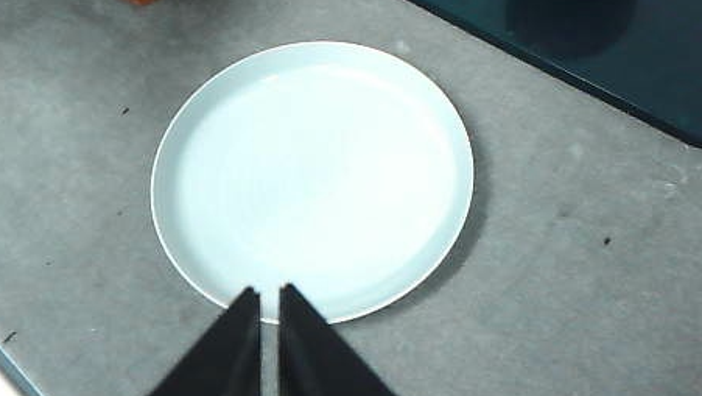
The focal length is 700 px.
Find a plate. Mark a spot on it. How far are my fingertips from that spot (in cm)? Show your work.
Where the fingertips would meet: pixel (271, 308), depth: about 12.3 cm
Plate: pixel (313, 169), depth: about 41.9 cm
Forward = object depth - fingertip depth = 41.9 - 12.3 = 29.6 cm
Right of the fingertips: about 2.7 cm
Down from the fingertips: about -1.2 cm
Straight-line distance = sqrt(forward^2 + right^2 + down^2) = sqrt(29.6^2 + 2.7^2 + (-1.2)^2) = 29.7 cm
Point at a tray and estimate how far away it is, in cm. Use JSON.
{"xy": [656, 41], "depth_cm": 42.0}
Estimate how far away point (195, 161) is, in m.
0.434
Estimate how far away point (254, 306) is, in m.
0.111
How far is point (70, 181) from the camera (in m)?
0.451
